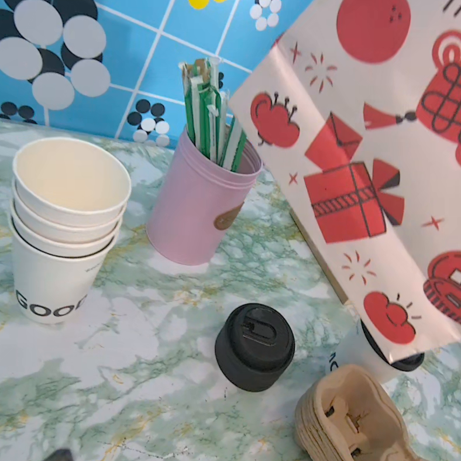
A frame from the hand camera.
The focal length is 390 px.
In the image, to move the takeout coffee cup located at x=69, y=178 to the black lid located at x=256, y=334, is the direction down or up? down
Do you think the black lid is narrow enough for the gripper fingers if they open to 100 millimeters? yes
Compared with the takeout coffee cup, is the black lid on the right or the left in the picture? right
